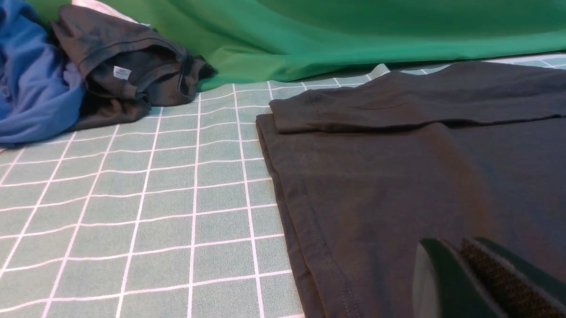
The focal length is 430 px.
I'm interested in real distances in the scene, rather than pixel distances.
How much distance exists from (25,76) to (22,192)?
0.148 metres

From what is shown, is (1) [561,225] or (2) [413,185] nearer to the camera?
(1) [561,225]

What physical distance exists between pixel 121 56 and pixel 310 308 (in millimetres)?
381

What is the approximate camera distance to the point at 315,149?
0.450 m

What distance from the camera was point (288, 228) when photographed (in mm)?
355

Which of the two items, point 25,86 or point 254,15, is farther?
point 254,15

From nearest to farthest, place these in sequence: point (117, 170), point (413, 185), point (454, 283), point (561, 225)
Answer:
point (454, 283) < point (561, 225) < point (413, 185) < point (117, 170)

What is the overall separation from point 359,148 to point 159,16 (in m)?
0.334

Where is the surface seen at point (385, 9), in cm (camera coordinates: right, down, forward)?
(13.8, -20.2, 57.8)

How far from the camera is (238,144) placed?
1.550 feet

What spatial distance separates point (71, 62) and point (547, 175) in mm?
516

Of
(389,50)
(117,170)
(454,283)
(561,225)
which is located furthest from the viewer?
(389,50)

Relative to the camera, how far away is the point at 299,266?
319mm

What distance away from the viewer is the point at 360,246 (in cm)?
32.6

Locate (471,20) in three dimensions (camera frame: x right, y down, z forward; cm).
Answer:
(26.5, -19.4, 60.2)

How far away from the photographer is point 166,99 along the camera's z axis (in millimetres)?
558

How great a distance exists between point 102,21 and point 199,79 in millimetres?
139

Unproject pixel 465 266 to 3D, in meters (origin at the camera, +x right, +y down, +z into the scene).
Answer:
(0.041, 0.024, 0.096)

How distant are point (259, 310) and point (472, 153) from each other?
26.2 cm

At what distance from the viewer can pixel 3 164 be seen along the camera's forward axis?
1.505ft

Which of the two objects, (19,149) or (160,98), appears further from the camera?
(160,98)

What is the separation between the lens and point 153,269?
0.323 meters

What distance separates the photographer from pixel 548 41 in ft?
2.076
